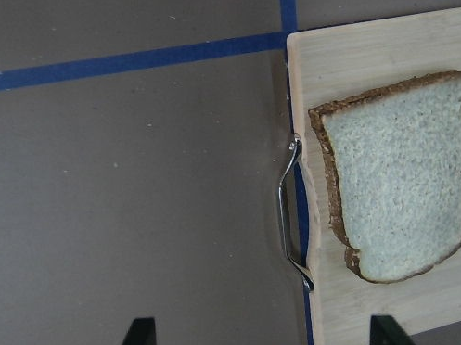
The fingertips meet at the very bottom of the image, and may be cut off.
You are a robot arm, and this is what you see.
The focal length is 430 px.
[request] I'm the arm. In my wrist camera, how far is the bread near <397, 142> above or below where I'm pointing, in m? Format: JSON Positive means down.
[reply] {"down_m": -0.067}
[request] I'm the arm. In my wrist camera, how far is the dark brown crust near <372, 95> above or below where I'm pointing, in m? Format: JSON Use signs: + is down.
[reply] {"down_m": -0.095}
[request] Determine if the end effector, advanced 0.17 meters along its pointing direction, would still be short of the dark brown crust near <372, 95>. Format: JSON
[reply] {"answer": false}
[request] Which way should I jog the tool to line it up with the dark brown crust near <372, 95>, left or right? Format: JSON
[reply] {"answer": "right"}
[request] How far must the jaws travel forward to reach the level of the bread, in m? Format: JSON
[reply] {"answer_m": 0.124}
[request] Relative to my fingertips, how far to the side is the bread, in m? Format: JSON Positive means right.
[reply] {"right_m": 0.095}
